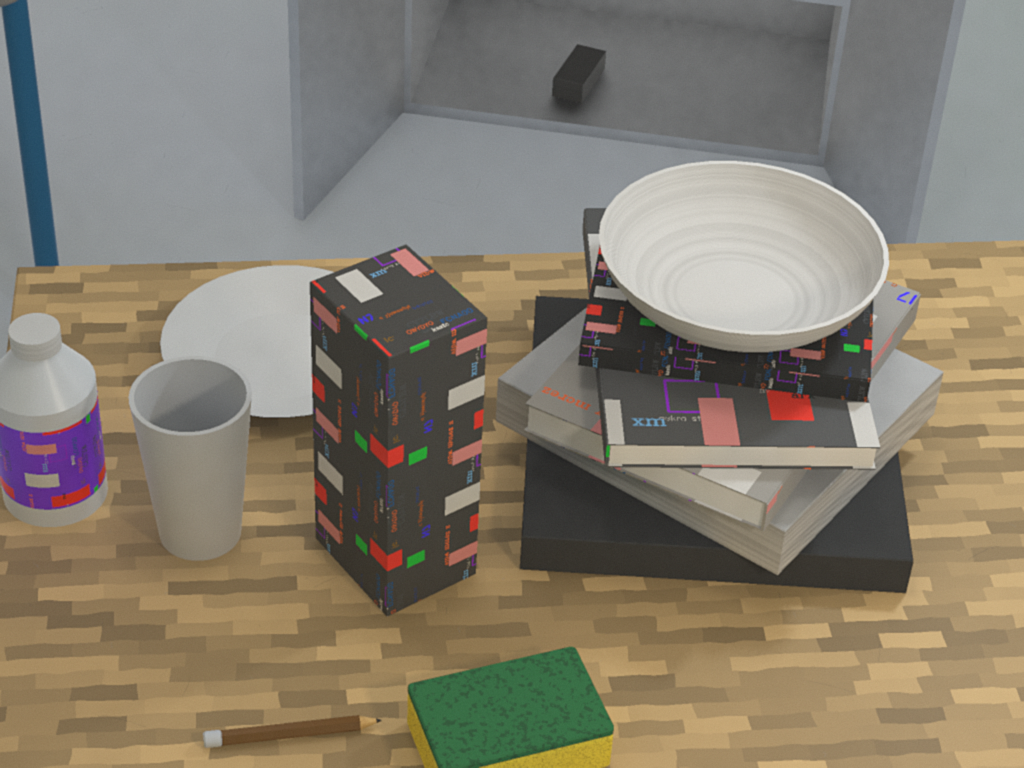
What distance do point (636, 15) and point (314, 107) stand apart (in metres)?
0.65

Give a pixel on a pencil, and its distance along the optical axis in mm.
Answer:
(286, 730), 1190 mm

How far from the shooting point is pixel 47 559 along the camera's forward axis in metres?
1.29

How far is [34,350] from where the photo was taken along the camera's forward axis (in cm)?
124.6

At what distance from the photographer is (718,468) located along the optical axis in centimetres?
125.0

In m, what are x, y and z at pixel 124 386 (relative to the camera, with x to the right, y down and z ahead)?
(-0.260, 0.002, 1.420)

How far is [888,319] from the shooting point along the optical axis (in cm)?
136.6

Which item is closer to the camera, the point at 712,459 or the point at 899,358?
the point at 712,459

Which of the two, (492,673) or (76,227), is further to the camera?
(76,227)

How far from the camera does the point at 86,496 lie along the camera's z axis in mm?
1313

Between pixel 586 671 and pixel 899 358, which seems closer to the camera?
pixel 586 671

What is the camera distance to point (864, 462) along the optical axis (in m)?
1.25

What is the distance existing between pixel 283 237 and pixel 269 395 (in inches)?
49.05

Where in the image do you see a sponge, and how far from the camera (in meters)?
(512, 716), 1.172 meters

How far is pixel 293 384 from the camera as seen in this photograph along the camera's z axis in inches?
56.02

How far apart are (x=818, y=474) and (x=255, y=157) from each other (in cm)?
161.3

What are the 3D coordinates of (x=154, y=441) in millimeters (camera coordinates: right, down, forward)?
(-208, 33, 1229)

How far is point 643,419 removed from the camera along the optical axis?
4.110ft

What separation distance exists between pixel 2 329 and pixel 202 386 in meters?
1.27
